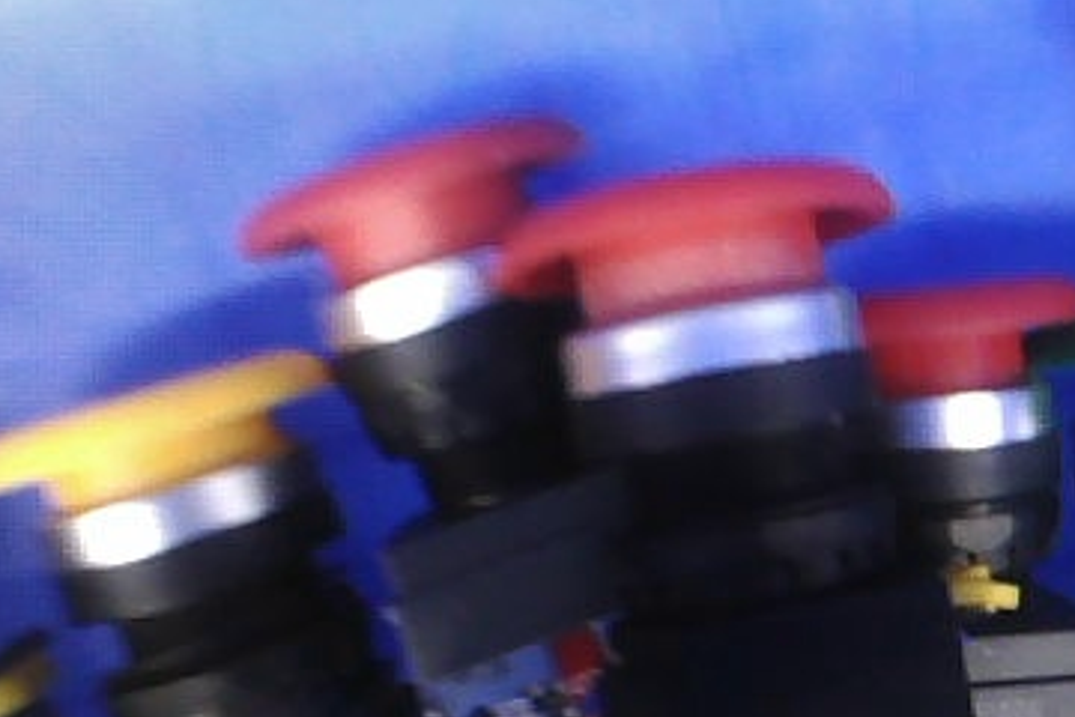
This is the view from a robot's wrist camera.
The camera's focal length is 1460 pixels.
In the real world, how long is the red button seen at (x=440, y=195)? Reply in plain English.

Lengthwise, the red button seen at (x=440, y=195) comes in at around 1.3 inches.

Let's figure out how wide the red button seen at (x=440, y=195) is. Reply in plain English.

The width across the red button seen at (x=440, y=195) works out to 0.5 inches.

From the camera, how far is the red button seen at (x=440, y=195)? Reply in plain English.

The estimated depth of the red button seen at (x=440, y=195) from the camera is 5.8 inches.

